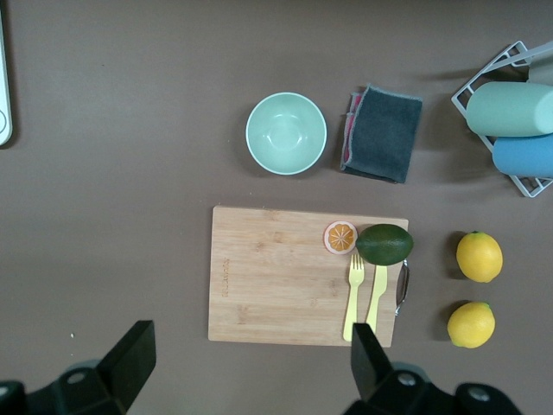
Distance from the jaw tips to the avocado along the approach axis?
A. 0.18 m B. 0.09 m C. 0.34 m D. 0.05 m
C
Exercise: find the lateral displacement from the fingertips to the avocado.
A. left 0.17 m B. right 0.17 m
B
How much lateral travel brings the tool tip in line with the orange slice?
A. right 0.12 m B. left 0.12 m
A
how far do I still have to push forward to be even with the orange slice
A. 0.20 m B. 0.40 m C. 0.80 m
B
